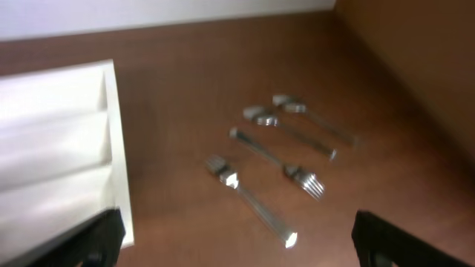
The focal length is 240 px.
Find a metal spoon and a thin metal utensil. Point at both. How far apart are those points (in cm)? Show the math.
Metal spoon: at (260, 115), depth ≈ 47.3 cm
Thin metal utensil: at (221, 170), depth ≈ 40.1 cm
Offset in the image plane ≈ 12.0 cm
Depth offset = 47.3 − 40.1 = 7.2 cm
Straight-line distance = √(offset in the image plane² + depth offset²) = √(12.0² + 7.2²) = 14.0 cm
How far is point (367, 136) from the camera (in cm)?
46.1
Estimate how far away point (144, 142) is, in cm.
42.3
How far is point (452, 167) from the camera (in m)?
0.433
